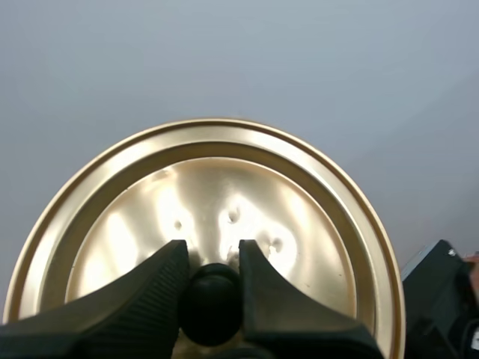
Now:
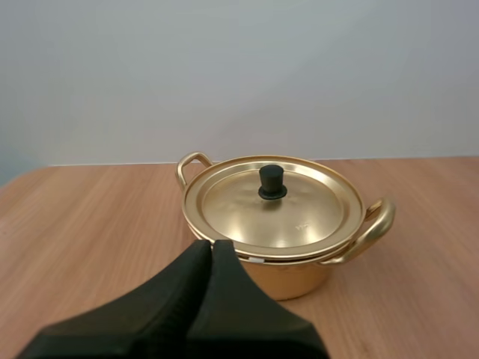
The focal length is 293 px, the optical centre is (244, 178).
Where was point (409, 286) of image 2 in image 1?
out of view
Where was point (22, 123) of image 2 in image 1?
out of view
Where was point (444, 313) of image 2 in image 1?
out of view
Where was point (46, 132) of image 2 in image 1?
out of view
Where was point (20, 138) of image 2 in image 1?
out of view
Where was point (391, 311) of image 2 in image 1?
out of view
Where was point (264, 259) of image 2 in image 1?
out of view
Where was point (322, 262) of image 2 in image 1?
out of view
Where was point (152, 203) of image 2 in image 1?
out of view
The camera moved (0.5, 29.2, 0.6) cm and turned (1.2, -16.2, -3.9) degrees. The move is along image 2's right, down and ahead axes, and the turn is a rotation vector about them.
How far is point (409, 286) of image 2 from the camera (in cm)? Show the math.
Match in image 1: out of view, so can't triangulate
Depth: about 27.3 cm
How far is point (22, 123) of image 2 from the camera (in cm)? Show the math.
Match in image 1: out of view, so can't triangulate
Depth: about 45.8 cm
